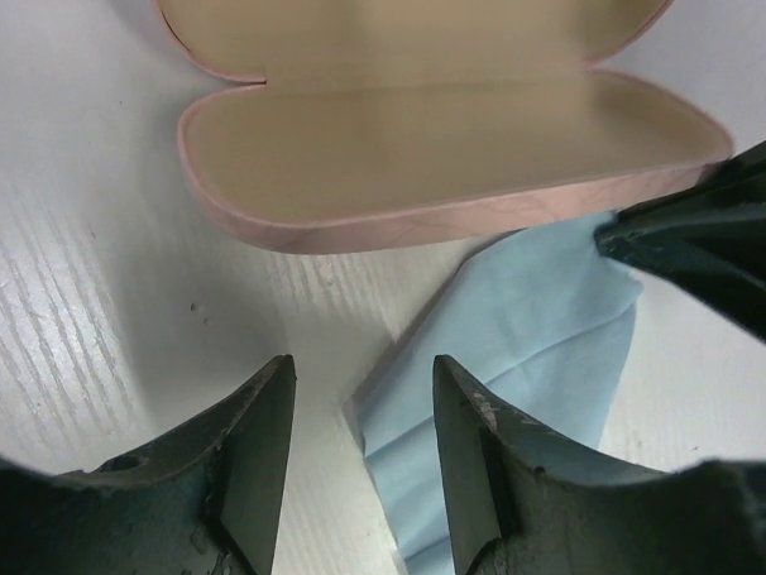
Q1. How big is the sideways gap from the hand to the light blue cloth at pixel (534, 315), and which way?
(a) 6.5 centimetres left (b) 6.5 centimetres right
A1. b

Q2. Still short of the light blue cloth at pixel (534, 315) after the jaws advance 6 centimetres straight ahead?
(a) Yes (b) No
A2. b

